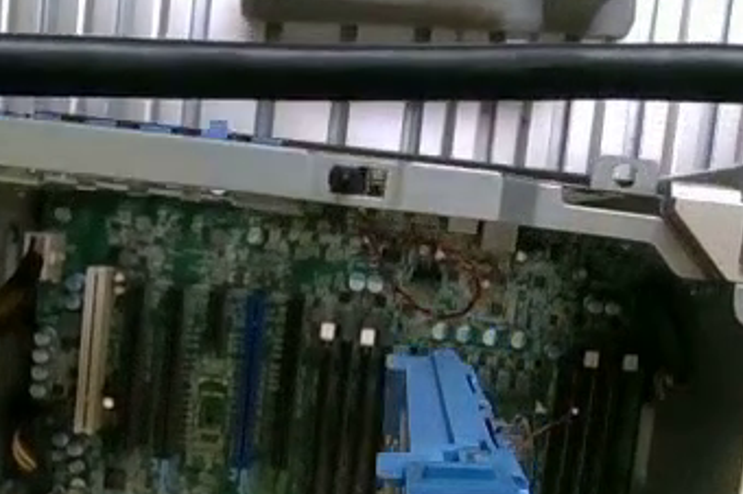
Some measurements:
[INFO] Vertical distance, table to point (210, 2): 0.0 inches
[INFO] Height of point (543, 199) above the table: 5.8 inches
